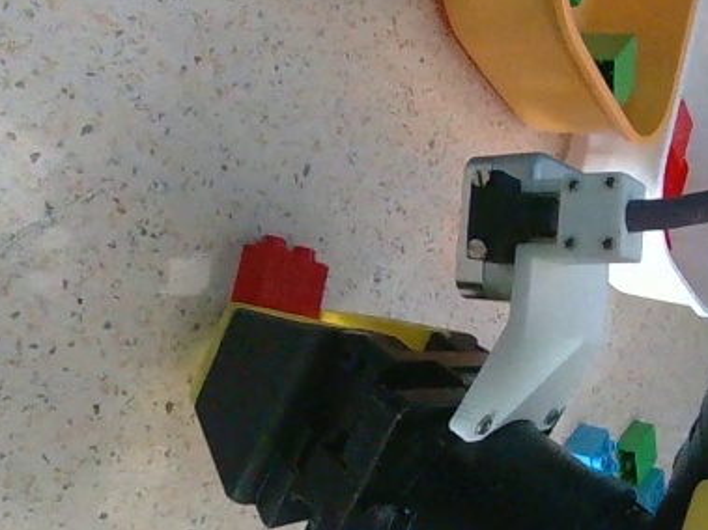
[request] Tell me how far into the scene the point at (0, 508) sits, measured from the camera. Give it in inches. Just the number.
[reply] 8.1
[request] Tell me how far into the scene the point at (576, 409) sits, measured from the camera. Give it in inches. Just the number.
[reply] 19.4
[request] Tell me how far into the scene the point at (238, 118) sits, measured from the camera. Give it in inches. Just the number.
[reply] 10.2
